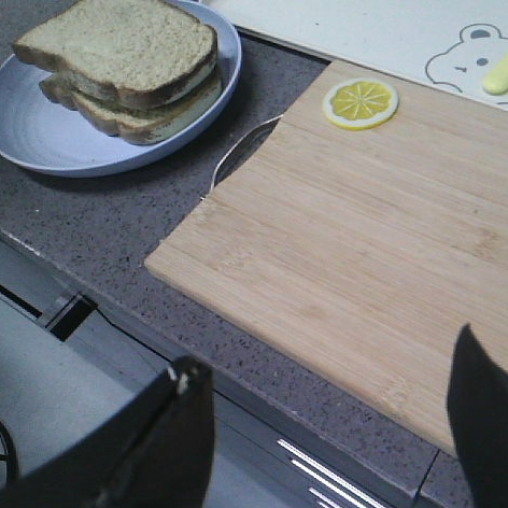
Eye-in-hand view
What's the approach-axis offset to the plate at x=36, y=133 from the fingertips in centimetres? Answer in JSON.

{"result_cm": 36.3}

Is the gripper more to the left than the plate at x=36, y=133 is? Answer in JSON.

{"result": false}

